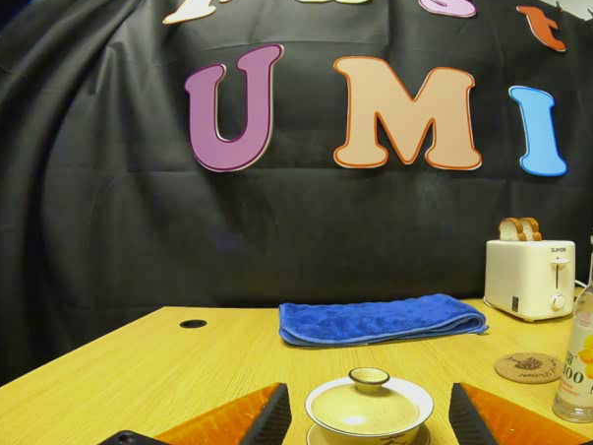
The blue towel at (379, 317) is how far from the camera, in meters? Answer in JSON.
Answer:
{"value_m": 0.468}
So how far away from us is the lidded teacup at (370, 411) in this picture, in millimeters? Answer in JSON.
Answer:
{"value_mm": 154}
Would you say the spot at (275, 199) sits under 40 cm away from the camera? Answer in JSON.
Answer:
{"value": false}
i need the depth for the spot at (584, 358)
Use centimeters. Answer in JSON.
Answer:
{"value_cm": 13.7}
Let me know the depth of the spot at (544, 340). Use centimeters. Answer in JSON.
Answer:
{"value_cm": 32.2}
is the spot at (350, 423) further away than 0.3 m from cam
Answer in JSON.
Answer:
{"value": false}
